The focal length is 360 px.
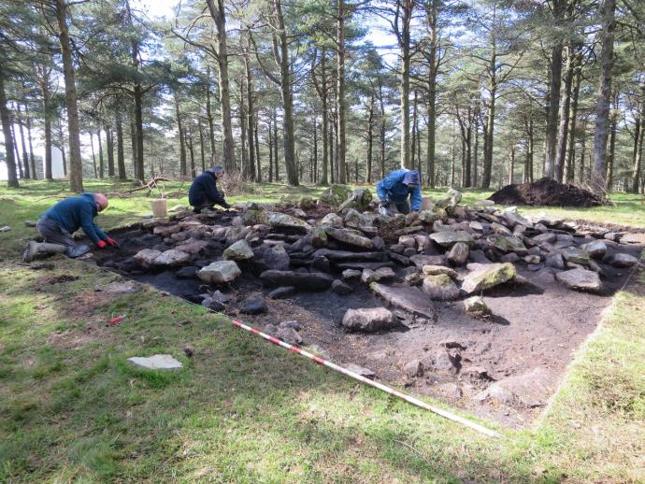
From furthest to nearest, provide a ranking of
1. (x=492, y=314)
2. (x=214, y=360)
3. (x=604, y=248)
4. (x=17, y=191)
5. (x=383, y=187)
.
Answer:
(x=17, y=191) → (x=383, y=187) → (x=604, y=248) → (x=492, y=314) → (x=214, y=360)

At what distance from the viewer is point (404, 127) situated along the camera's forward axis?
12.6 metres

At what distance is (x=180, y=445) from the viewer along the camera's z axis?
1723mm

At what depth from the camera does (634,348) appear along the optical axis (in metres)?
2.64

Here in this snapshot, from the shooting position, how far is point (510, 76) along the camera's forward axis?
18.4 m

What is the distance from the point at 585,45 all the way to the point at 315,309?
49.2 ft

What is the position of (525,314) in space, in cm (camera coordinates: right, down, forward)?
(199, 71, 351)

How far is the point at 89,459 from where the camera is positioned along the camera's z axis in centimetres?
161

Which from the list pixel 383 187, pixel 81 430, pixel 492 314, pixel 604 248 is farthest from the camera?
pixel 383 187

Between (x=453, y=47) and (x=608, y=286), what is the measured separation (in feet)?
55.4

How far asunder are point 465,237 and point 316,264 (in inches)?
85.1

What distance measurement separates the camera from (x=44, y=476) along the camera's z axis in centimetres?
154

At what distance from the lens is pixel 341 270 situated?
4469 millimetres

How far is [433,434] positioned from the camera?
6.15 feet

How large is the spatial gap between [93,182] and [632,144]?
38034 millimetres

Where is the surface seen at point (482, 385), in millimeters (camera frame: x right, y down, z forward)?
(1126, 1008, 2521)

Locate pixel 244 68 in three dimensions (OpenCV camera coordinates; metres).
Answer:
(-4.35, -9.65, 19.98)

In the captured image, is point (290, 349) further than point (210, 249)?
No

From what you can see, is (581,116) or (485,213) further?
(581,116)

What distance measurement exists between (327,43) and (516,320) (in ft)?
43.9

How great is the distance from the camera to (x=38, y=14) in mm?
13234

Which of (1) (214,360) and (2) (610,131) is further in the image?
(2) (610,131)

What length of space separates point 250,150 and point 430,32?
10.9 m
